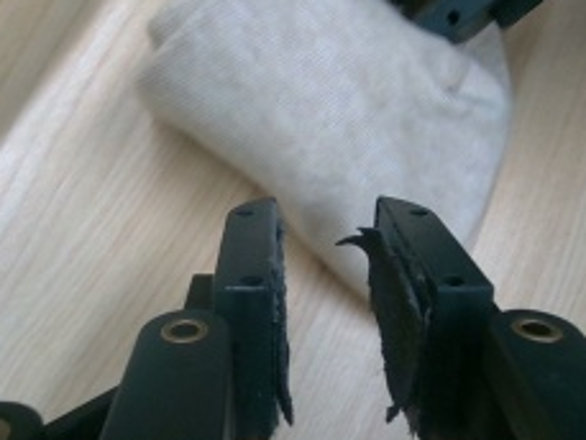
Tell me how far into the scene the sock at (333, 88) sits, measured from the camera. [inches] Around 5.2 in.
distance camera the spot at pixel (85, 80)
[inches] Around 5.7 in.
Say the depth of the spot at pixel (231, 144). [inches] Around 5.1 in.
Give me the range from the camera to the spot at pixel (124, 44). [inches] Around 6.0 in.
